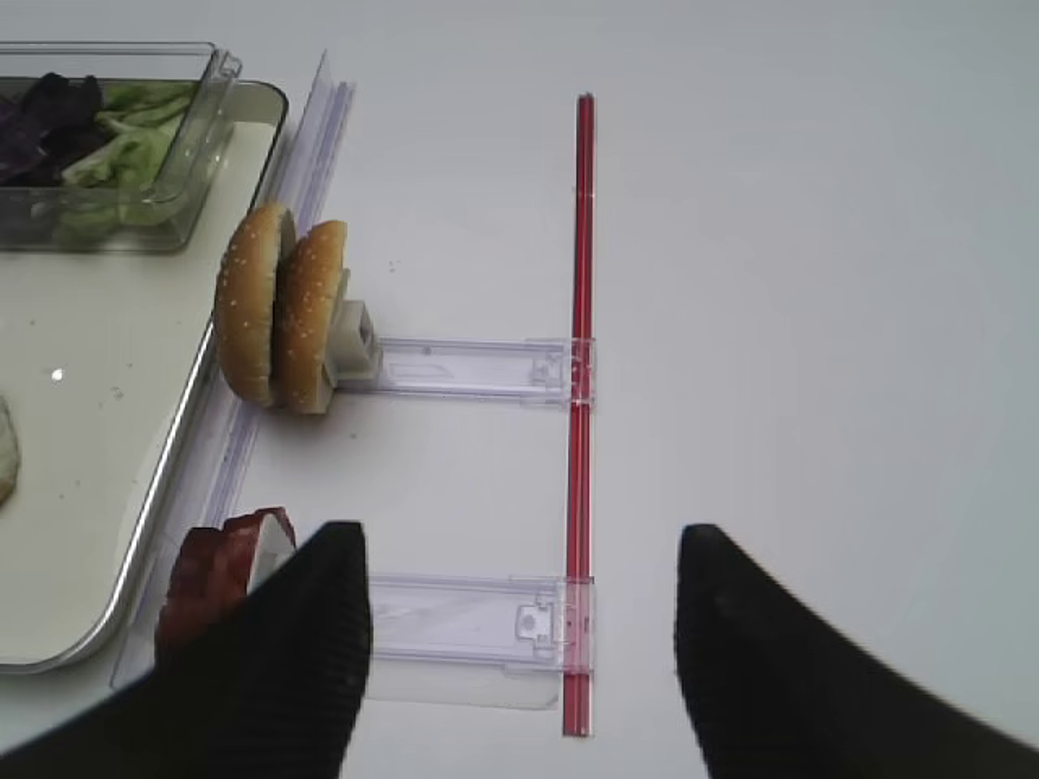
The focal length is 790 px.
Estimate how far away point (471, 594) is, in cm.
33.9
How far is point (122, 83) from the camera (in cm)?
49.3
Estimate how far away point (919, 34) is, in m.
0.570
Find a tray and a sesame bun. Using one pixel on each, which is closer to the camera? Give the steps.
Tray: pixel (103, 331), depth ≈ 42.0 cm
Sesame bun: pixel (265, 236), depth ≈ 33.1 cm
Depths: 33.1 < 42.0
Answer: sesame bun
